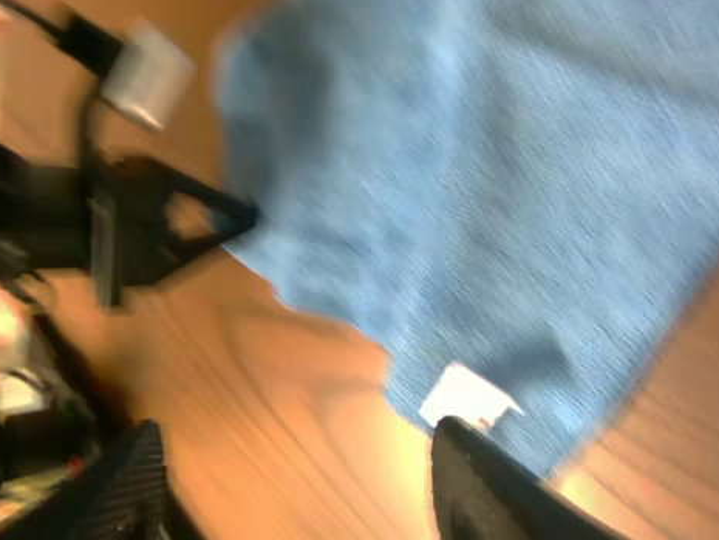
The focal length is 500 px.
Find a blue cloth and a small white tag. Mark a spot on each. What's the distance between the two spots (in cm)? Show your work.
Blue cloth: pixel (507, 157), depth: about 19.9 cm
Small white tag: pixel (467, 398), depth: about 21.3 cm
Offset in the image plane: about 10.0 cm
Depth offset = 21.3 - 19.9 = 1.4 cm
Distance = sqrt(offset in the image plane^2 + depth offset^2) = sqrt(10.0^2 + 1.4^2) = 10.1 cm
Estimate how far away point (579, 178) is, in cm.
18.0
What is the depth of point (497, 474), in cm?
7.1
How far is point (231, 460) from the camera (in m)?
0.34
